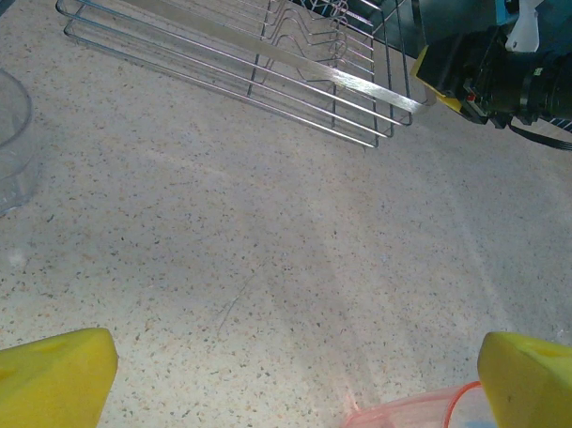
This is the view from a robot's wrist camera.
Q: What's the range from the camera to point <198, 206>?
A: The estimated depth of point <198, 206> from the camera is 0.358 meters.
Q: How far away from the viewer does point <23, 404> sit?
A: From where the picture was taken, point <23, 404> is about 0.065 meters away.
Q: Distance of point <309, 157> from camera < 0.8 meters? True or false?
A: true
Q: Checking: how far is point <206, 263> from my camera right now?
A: Seen from the camera, point <206, 263> lies at a depth of 0.334 meters.
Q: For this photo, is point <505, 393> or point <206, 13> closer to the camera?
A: In the comparison between point <505, 393> and point <206, 13>, the closer to the camera is point <505, 393>.
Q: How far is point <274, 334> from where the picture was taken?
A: Point <274, 334> is at a depth of 0.326 meters.
